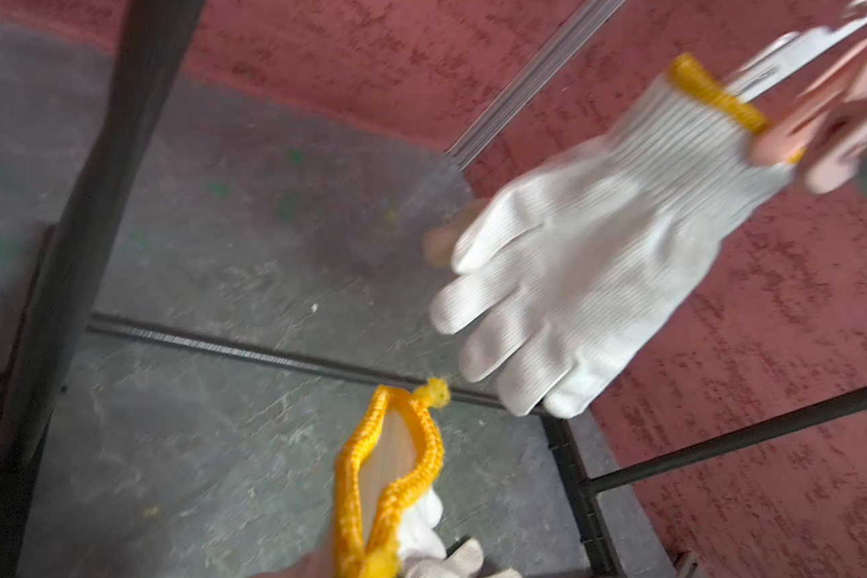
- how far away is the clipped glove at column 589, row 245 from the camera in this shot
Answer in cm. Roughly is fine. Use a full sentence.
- The clipped glove at column 589, row 245 sits 25 centimeters from the camera.
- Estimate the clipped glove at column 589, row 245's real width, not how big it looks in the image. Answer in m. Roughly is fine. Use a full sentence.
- The clipped glove at column 589, row 245 measures 0.10 meters across.
